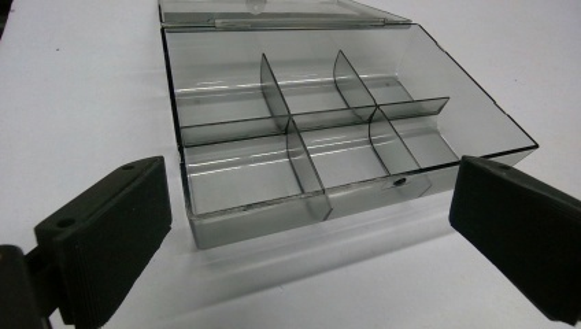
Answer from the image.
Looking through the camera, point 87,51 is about 21.5 cm away.
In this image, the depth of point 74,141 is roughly 17.0 cm.
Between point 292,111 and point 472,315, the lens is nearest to point 472,315.
